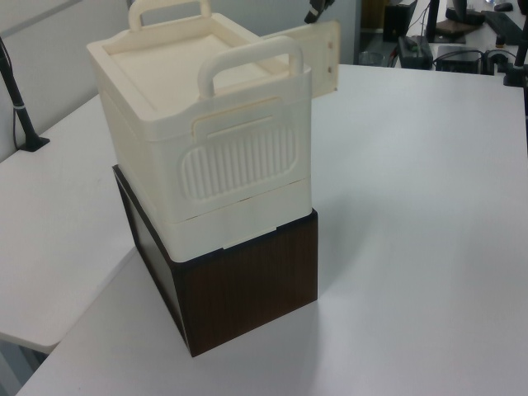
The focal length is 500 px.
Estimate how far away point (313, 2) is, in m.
0.975
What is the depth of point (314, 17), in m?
1.011
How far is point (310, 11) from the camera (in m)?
1.004
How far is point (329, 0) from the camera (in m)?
0.972
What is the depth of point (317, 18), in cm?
101.3
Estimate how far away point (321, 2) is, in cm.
95.3
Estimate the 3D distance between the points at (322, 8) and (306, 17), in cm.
4.1
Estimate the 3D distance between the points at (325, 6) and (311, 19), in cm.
3.8
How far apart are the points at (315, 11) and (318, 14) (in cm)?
0.8
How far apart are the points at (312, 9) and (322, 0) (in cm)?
5.7
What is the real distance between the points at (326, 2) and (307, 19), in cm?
5.4
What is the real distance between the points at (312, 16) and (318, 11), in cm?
1.5
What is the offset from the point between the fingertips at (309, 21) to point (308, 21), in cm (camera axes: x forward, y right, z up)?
-0.6, -0.2, -0.2
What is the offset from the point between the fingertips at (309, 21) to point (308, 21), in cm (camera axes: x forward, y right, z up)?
-0.6, -0.4, 0.0
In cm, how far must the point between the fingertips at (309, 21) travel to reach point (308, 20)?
1.3
